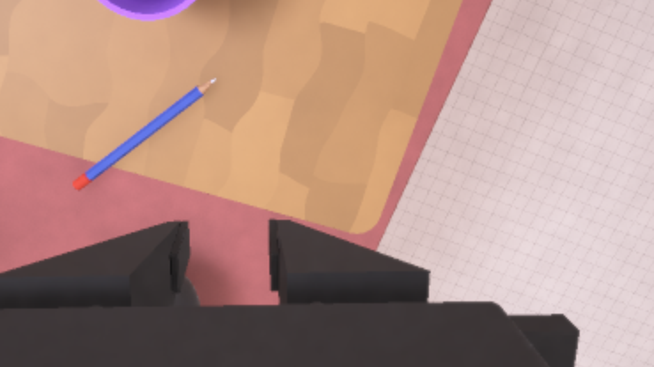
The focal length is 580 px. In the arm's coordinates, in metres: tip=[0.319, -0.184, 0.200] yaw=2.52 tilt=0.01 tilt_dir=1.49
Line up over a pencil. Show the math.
Pencil: pixel (142, 135)
Going straight down, the gripper lands at: (243, 94)
Gap right in the image ≈ -0.067 m
Gap up in the image ≈ -0.026 m
Image right, in the arm's axes = (cos(yaw), sin(yaw)) = (cos(2.52), sin(2.52)) = (-0.813, 0.582)
Image up, in the arm's axes = (-sin(yaw), cos(yaw)) = (-0.582, -0.813)
Move = gap right × image right + gap up × image up = -0.067 × (-0.813, 0.582) + (-0.026) × (-0.582, -0.813) = (0.070, -0.018) m
Goal = tip + move = (0.319, -0.184) + (0.070, -0.018) = (0.389, -0.202) m
Length of the move = √(0.070² + (-0.018)²) = 0.072 m
Lined up before moving (within 0.02 m)? 0.072 ≥ 0.02, so no
